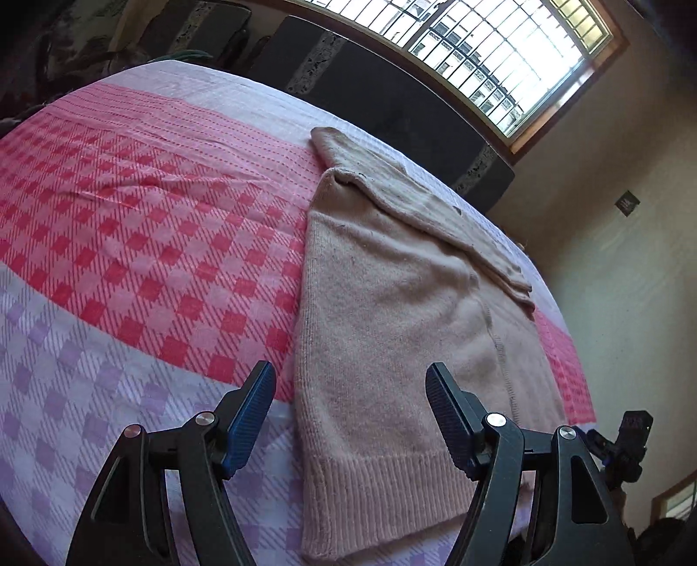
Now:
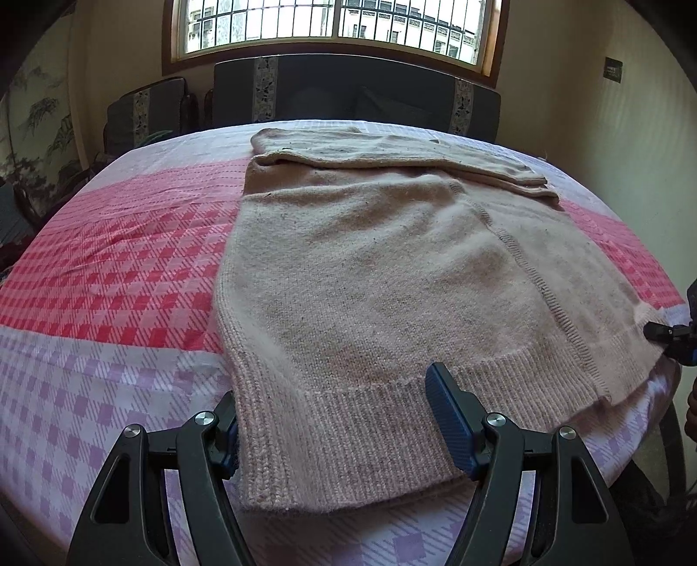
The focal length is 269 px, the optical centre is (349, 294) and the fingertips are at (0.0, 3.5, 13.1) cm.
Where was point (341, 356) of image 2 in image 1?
[398, 428]
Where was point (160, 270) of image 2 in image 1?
[213, 266]
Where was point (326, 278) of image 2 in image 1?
[388, 350]
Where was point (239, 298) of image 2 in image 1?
[324, 356]
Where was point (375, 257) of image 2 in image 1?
[420, 339]
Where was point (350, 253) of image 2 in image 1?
[405, 329]
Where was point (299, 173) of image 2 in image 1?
[363, 208]
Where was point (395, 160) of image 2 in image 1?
[438, 231]
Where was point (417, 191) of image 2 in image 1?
[451, 278]
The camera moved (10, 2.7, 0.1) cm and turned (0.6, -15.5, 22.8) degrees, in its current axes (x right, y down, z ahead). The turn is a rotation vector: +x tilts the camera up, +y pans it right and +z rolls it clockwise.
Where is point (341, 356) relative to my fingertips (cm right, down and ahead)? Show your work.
Match in image 1: (398, 428)
Lens distortion: too large to triangulate
Estimated depth ~ 12.6 cm
Right of the camera = (x - centre x) * depth / focal length = (341 - 349) * 12.6 / 269 = -0.4 cm
Down from the camera = (y - centre y) * depth / focal length = (356 - 294) * 12.6 / 269 = 2.9 cm
From the fingertips = (right, down, depth) - fingertips = (-0.4, 2.9, 12.6) - (0.0, 3.5, 13.1) = (-0.4, -0.6, -0.5) cm
If I closed now, would that point be between the fingertips? yes
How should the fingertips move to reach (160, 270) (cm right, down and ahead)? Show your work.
Match in image 1: (213, 266)
Lens distortion: too large to triangulate
Estimated depth ~ 16.1 cm
Right of the camera ~ -13.9 cm
Down from the camera ~ -1.8 cm
From the fingertips = (right, down, depth) - fingertips = (-13.9, -1.8, 16.1) - (0.0, 3.5, 13.1) = (-13.9, -5.3, 3.0) cm
If I closed now, would that point be between the fingertips? no
